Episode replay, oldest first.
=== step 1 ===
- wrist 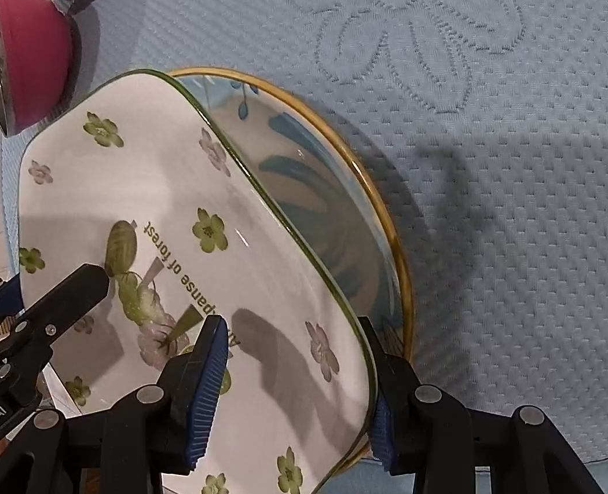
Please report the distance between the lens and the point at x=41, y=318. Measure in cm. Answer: Around 11.7 cm.
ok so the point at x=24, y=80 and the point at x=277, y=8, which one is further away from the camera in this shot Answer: I'd go with the point at x=24, y=80.
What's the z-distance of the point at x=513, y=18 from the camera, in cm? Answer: Its depth is about 8.1 cm.
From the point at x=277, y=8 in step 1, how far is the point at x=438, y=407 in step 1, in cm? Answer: Straight line: 14.0 cm.
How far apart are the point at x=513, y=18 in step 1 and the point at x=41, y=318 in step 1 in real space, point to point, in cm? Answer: Approximately 20.4 cm.
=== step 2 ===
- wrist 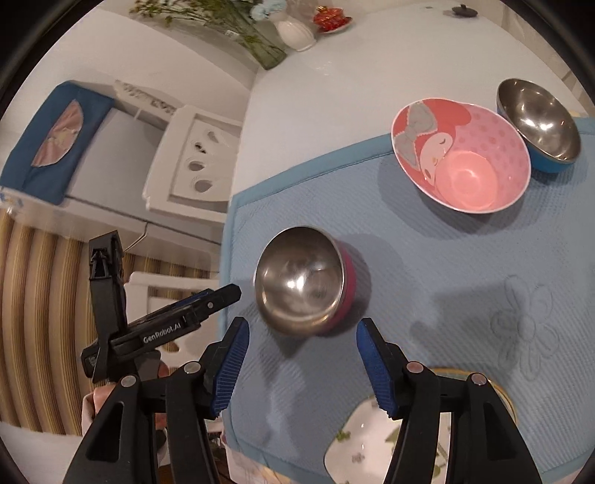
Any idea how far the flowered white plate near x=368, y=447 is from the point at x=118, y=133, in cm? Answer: I'd say 105.0 cm.
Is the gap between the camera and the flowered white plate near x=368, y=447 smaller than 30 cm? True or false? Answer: True.
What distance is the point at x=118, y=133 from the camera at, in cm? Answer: It's about 55.0 cm away.
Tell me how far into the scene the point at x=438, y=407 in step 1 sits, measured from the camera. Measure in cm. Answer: It's about 7.2 cm away.
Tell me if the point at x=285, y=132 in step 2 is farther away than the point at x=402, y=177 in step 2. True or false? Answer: True.
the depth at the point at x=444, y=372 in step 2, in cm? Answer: Estimated at 15.3 cm.
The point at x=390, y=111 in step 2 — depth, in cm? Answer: Approximately 24.5 cm.
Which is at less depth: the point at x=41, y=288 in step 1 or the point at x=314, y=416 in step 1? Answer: The point at x=314, y=416 in step 1 is closest.
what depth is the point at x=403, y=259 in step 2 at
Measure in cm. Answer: That's 21.1 cm.
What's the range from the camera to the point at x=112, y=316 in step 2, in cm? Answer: 13.3 cm from the camera.
